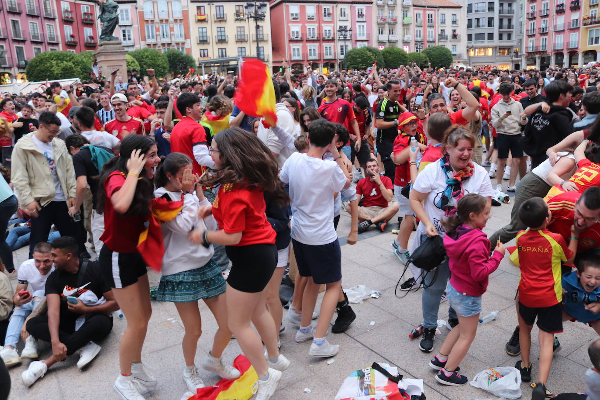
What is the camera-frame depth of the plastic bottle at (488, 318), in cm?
402.0
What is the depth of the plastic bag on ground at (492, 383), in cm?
308.8
